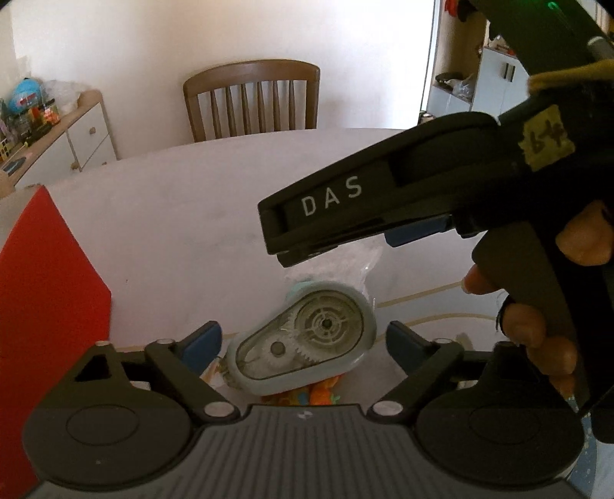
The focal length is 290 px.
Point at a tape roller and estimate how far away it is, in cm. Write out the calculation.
Pixel: (307, 337)
Edges: (275, 315), (328, 378)
Apparent size = sqrt((328 - 275)^2 + (378 - 315)^2) = 82 px
Actual size: about 4.2 cm
Depth = focal length * actual size / apparent size = 290 * 4.2 / 82 = 14.9 cm
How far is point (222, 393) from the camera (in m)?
0.147
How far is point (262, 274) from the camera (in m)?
0.208
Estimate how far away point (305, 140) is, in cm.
36.3
